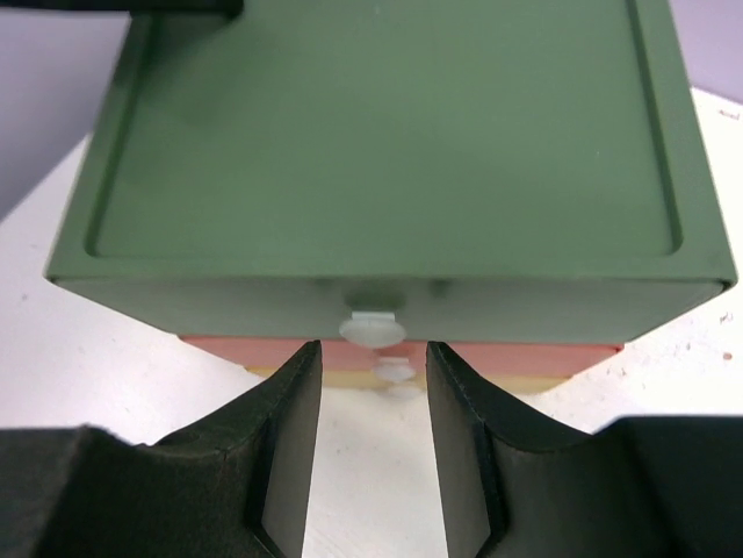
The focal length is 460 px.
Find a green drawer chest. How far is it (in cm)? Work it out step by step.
Position in the image: (478, 169)
Endpoints: (81, 172), (708, 172)
Span in the image = 708 - 81 = 627 px
Real span ≈ 18.0 cm
Distance from the camera = focal length * real span / span in the image = 460 * 18.0 / 627 = 13.2 cm
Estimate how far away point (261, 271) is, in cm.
12.3
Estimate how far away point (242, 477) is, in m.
0.064
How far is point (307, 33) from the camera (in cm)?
15.5
